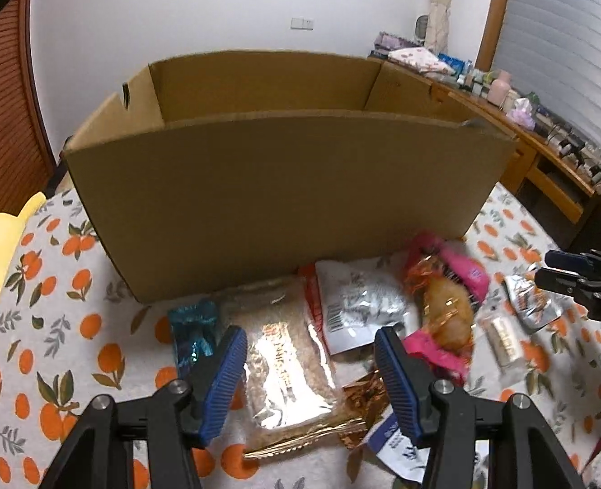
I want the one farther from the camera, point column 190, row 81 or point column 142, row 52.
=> It's point column 142, row 52.
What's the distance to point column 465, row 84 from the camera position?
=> About 1.32 m.
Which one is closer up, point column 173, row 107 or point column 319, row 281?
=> Pretty sure it's point column 319, row 281.
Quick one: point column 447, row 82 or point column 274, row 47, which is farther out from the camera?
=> Point column 274, row 47 is more distant.
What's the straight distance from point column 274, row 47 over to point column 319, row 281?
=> The distance is about 2.03 m.
